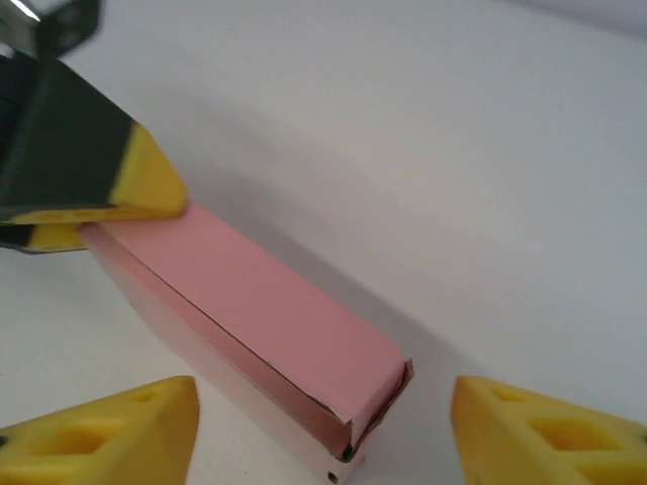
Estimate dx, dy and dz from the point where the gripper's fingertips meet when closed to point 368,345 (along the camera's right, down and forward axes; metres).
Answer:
(0.014, 0.000, 0.043)

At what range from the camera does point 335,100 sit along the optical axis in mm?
384

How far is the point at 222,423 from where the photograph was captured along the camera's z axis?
21.4cm

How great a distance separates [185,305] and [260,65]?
0.35 metres

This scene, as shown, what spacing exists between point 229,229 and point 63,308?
166 mm

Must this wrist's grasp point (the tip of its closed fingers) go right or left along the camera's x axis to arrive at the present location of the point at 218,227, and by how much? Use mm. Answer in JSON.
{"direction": "left", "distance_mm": 47}

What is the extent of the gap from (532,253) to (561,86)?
0.22 metres

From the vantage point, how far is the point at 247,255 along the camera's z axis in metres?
0.16

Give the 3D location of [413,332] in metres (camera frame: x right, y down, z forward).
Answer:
(0.055, 0.056, 0.245)

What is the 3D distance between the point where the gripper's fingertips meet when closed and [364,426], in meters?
0.04

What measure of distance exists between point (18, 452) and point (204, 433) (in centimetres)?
16.8

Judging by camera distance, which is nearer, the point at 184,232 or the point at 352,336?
the point at 352,336

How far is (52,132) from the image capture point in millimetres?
134

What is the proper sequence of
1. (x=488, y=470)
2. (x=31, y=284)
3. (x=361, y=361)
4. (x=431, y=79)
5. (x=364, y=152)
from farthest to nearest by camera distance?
1. (x=431, y=79)
2. (x=364, y=152)
3. (x=31, y=284)
4. (x=361, y=361)
5. (x=488, y=470)

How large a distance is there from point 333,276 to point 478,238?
0.11m

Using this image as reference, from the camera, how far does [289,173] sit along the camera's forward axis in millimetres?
329

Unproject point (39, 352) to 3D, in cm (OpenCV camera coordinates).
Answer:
(-17.7, 6.8, 24.2)

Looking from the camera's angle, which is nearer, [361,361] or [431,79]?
[361,361]

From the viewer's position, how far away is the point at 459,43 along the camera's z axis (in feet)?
1.44

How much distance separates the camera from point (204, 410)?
219 mm

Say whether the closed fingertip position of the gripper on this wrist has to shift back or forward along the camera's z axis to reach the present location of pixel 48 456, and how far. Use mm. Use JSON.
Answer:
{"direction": "back", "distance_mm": 34}

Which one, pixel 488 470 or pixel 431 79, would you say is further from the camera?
pixel 431 79

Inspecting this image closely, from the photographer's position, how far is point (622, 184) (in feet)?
1.02

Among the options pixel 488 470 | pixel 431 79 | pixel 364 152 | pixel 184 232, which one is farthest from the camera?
pixel 431 79

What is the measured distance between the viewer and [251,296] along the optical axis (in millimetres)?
149

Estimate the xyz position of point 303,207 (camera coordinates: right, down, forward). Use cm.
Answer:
(-1.7, -2.7, 30.7)

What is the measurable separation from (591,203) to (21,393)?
1.335ft
